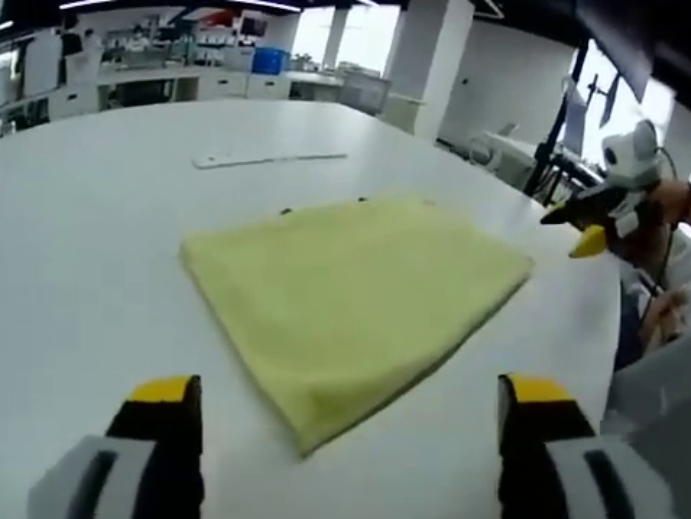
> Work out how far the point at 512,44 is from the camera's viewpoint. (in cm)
Estimated at 353.0 centimetres.
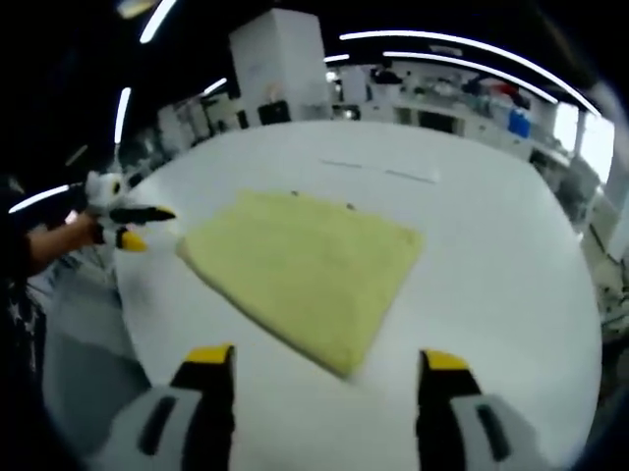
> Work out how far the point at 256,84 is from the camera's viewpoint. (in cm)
Estimated at 210.9 centimetres.
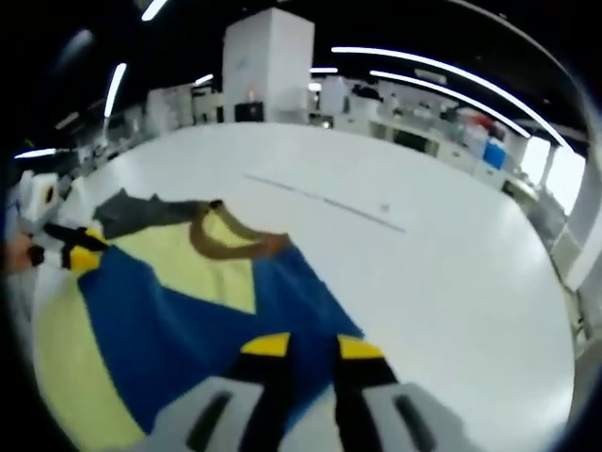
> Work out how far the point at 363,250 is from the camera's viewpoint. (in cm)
Estimated at 20.2 centimetres.
